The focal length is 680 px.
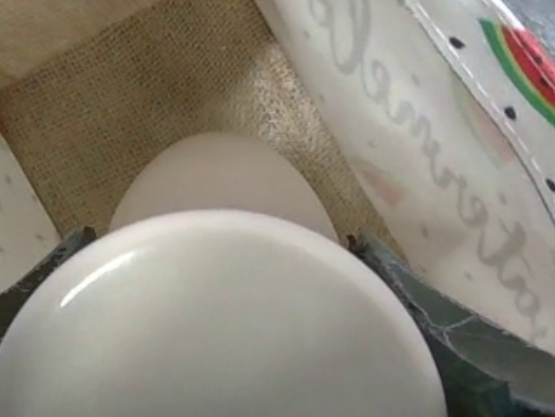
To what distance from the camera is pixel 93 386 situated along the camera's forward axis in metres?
0.07

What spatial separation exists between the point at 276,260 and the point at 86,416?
2.7cm

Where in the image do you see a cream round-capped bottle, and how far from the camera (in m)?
(219, 405), 0.077 m

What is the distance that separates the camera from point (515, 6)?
0.28 metres

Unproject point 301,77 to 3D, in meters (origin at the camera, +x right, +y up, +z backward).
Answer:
(0.008, 0.048, -0.251)

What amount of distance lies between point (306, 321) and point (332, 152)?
0.620 ft

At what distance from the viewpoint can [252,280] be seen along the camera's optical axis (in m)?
0.08

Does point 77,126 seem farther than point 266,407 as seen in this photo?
Yes

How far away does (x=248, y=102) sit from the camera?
0.867 ft

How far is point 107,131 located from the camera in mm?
262

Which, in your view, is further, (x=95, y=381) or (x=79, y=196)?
(x=79, y=196)

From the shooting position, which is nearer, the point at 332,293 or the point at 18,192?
the point at 332,293

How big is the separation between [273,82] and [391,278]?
16.0 centimetres

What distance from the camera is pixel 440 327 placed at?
9.6 cm

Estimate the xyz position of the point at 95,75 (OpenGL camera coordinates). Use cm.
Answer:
(-7.1, 5.2, -25.8)

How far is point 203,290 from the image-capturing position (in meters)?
0.08

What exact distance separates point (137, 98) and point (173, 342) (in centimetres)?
19.8

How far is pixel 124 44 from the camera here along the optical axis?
0.26 metres
